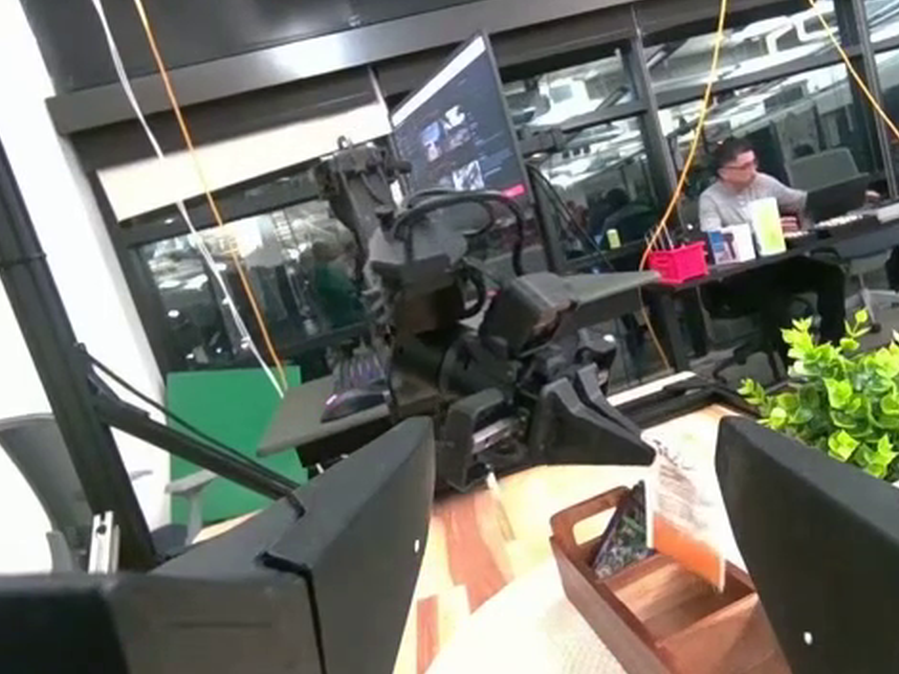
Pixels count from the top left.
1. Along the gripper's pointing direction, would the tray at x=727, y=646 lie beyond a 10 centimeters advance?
yes
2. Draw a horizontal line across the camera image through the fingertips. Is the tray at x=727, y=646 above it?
no
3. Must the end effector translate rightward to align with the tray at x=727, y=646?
yes
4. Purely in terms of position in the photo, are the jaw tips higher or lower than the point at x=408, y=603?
higher
